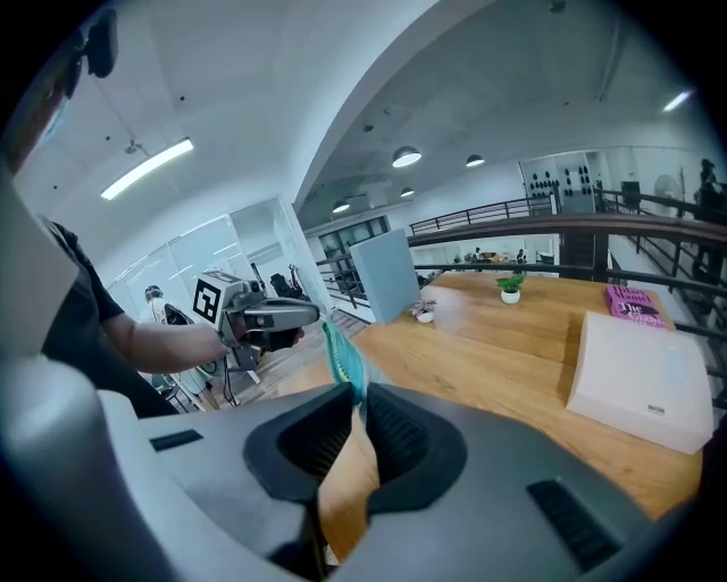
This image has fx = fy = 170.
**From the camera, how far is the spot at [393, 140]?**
302 centimetres

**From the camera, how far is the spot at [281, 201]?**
239 centimetres

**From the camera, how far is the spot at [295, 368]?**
191 centimetres

